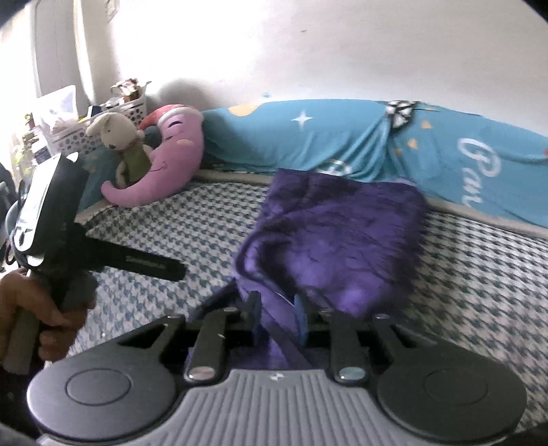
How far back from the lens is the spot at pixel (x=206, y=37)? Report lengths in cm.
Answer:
56.3 cm.
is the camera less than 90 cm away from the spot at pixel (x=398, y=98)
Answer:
Yes.
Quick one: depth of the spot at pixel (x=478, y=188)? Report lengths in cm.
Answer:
32.9 cm.
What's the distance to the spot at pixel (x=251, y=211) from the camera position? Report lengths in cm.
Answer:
46.1 cm.
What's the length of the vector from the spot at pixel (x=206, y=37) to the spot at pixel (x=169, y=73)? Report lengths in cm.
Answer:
22.9 cm.
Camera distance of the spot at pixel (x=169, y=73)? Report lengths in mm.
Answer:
712 mm.
